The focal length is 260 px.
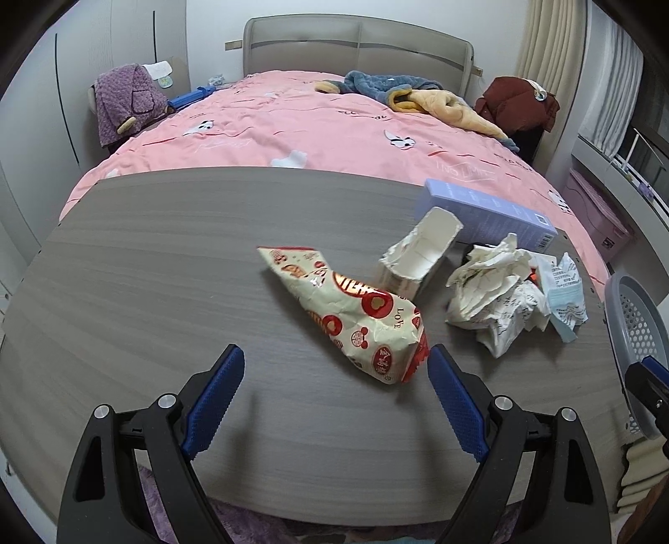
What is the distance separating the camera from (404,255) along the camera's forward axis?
0.151m

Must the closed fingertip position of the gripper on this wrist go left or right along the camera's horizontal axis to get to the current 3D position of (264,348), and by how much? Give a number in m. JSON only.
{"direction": "left", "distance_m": 0.042}

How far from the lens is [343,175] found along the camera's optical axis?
0.891 feet

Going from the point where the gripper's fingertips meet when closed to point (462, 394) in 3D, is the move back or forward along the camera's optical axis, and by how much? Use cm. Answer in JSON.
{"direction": "back", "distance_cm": 5.5}

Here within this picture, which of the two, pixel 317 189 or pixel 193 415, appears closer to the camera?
pixel 193 415

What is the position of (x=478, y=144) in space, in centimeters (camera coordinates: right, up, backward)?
(38.1, 37.8, -53.4)

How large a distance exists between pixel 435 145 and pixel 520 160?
56.7 cm

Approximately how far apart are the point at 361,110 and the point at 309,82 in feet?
2.486

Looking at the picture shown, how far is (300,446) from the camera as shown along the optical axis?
11.5 cm

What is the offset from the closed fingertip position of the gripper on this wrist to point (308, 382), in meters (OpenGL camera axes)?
(-0.015, -0.019, -0.007)

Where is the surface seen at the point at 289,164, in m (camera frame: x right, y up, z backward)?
(-0.081, 0.214, -0.414)

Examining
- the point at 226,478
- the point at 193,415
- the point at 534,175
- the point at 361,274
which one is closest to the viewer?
the point at 193,415

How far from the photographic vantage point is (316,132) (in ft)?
1.661

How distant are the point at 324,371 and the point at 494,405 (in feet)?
0.316

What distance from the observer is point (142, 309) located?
0.153 meters

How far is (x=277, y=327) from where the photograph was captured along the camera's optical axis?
0.157m

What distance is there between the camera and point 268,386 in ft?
0.439

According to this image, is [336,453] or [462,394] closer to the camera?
[462,394]

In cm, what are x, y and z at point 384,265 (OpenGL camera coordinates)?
(2.8, 1.2, -14.7)

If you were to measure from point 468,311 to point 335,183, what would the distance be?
190 millimetres

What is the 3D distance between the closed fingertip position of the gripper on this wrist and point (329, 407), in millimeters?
31

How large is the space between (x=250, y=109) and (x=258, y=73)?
51.29 inches

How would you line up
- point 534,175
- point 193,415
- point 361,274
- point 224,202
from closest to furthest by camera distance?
point 193,415, point 361,274, point 224,202, point 534,175

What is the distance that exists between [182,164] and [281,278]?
486 mm

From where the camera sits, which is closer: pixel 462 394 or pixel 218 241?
pixel 462 394

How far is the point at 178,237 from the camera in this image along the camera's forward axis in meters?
0.199

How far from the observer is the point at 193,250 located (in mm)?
191
